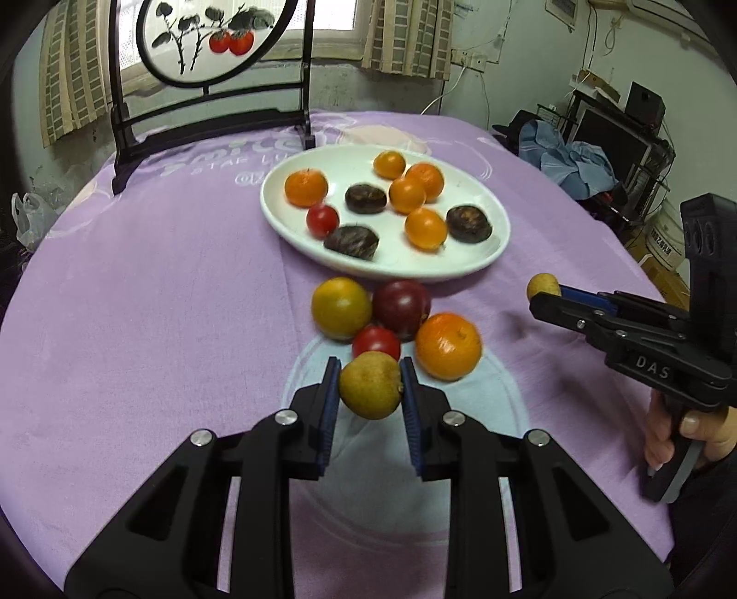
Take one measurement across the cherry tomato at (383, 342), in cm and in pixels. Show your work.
Actual span ≈ 2.8 cm
Edge pixels: (353, 340), (400, 344)
Span in the image = √((400 - 353)² + (344 - 340)²) = 47 px
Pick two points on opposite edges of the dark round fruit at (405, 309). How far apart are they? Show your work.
Actual span ≈ 3.6 cm
Edge pixels: (378, 288), (423, 322)
Span in the image = √((423 - 378)² + (322 - 288)²) = 56 px
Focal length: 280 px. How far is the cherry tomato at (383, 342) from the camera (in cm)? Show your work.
Depth = focal length × actual span / span in the image = 280 × 2.8 / 47 = 16.7 cm
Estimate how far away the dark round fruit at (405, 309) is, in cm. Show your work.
Depth = focal length × actual span / span in the image = 280 × 3.6 / 56 = 18.0 cm
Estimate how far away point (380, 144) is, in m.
0.411
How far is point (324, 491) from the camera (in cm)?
12.1
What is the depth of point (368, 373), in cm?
10.6
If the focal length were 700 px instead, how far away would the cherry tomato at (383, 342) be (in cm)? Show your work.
Depth = focal length × actual span / span in the image = 700 × 2.8 / 47 = 41.7 cm
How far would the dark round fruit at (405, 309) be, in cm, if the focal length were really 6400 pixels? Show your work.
Depth = focal length × actual span / span in the image = 6400 × 3.6 / 56 = 411.4 cm
